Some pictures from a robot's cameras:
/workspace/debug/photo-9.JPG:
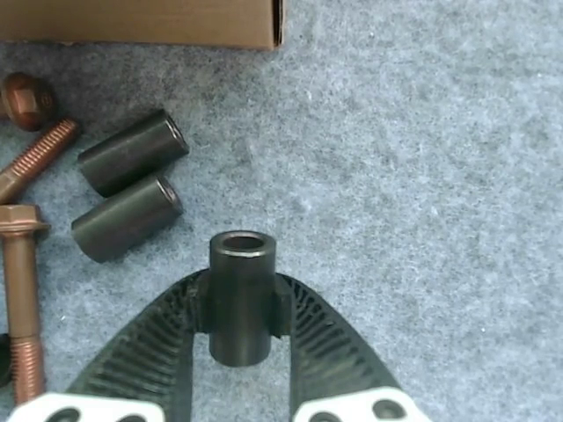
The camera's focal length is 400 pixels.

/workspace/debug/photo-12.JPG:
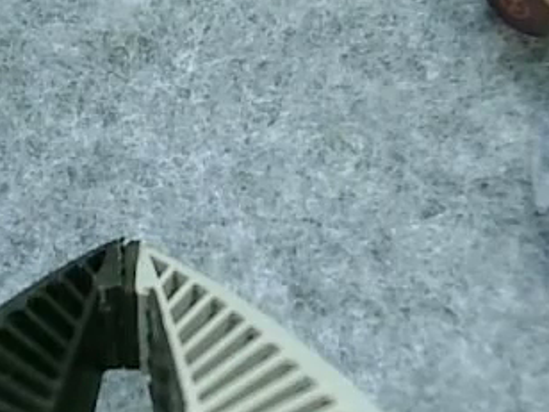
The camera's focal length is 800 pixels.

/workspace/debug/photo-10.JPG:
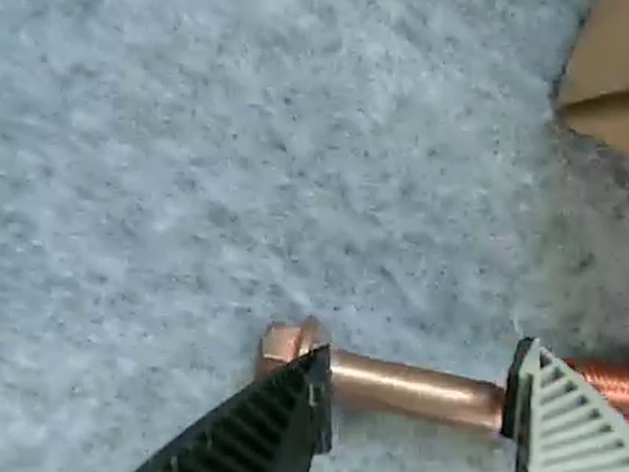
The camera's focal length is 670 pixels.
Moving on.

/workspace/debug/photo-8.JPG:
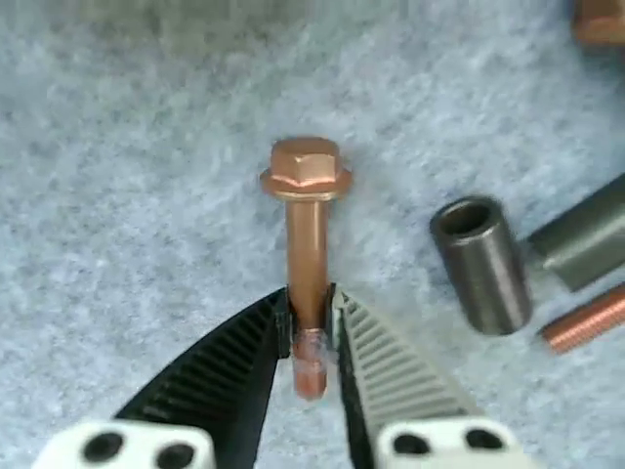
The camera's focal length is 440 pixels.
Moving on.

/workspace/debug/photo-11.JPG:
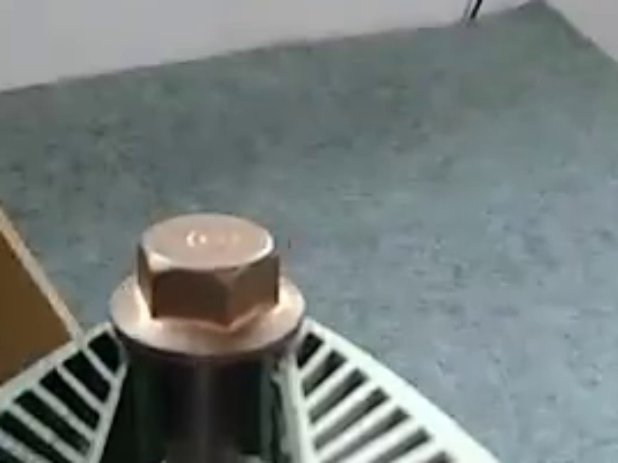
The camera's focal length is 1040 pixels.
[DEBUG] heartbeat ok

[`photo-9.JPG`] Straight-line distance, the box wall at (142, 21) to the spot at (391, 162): 9.9 cm.
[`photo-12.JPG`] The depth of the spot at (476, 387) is 13.8 cm.
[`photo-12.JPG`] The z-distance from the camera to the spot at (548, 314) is 13.9 cm.
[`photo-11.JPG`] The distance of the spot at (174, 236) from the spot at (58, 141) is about 40.1 cm.
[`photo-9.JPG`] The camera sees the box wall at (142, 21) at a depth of 13.2 cm.
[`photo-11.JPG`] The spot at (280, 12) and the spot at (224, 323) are 52.0 cm apart.
